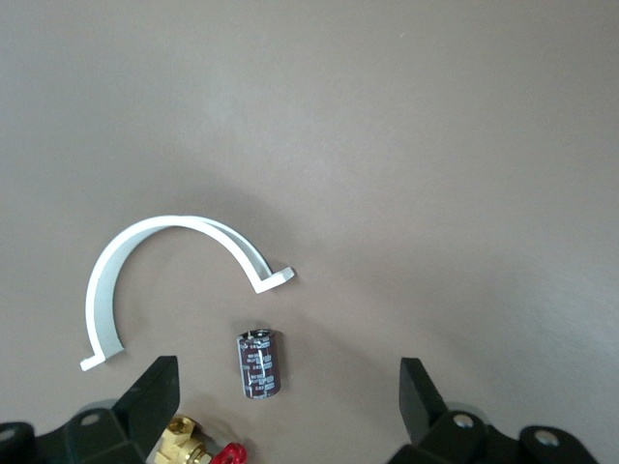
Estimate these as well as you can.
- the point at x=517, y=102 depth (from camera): 27 cm.
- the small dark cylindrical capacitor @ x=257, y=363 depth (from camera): 28 cm.
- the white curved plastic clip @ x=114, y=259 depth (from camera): 31 cm.
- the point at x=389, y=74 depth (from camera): 28 cm.
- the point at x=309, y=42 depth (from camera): 29 cm.
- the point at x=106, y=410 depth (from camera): 11 cm.
